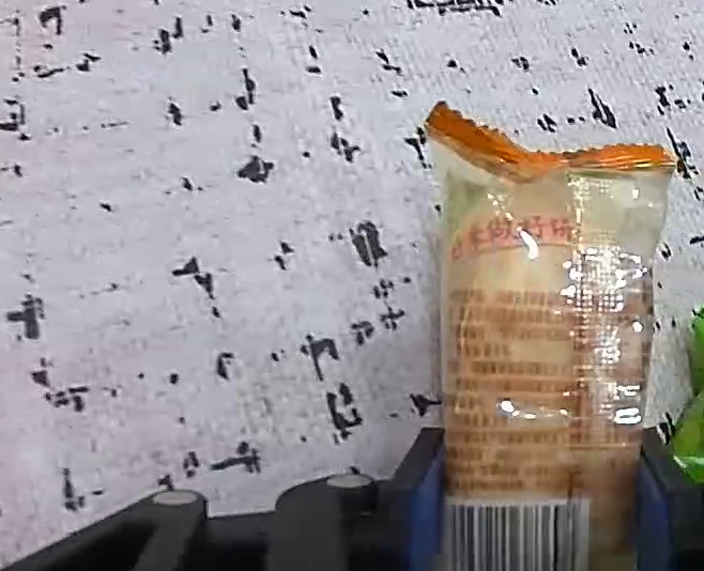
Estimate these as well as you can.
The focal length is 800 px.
Q1. distance from camera to the spot at (100,189), in mm?
A1. 184 millimeters

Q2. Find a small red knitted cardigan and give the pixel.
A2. I don't see the small red knitted cardigan anywhere in the frame.

Q3. Am I right that the spot at (212,127) is closer to the camera than the spot at (517,170), or not? Write 1 for yes and 0 for no.
A3. 0

